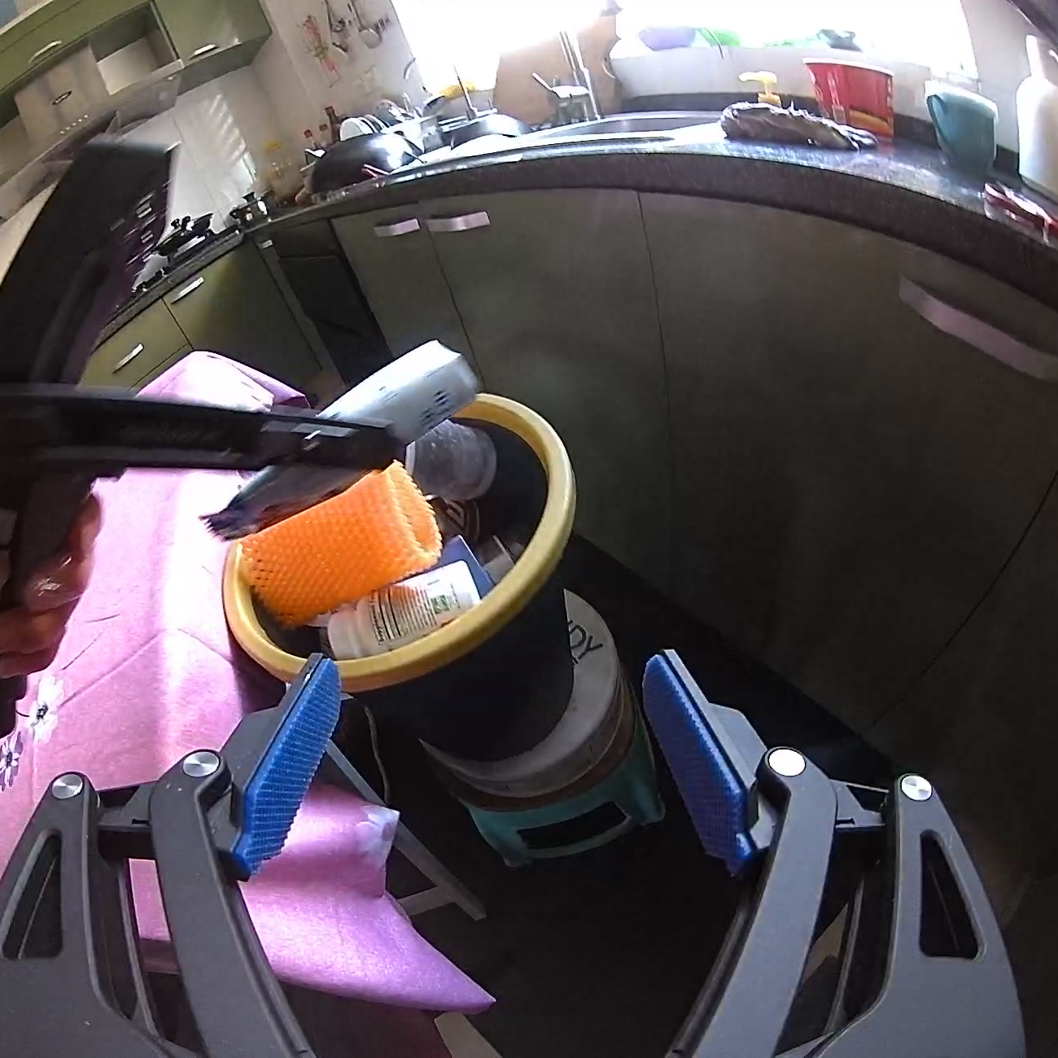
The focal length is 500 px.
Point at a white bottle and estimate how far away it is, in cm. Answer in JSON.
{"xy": [397, 615], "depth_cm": 26.9}
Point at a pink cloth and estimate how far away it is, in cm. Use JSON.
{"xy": [148, 681], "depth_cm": 21.2}
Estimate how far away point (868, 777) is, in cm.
54.3
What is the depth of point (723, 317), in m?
0.372
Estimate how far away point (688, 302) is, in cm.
39.3
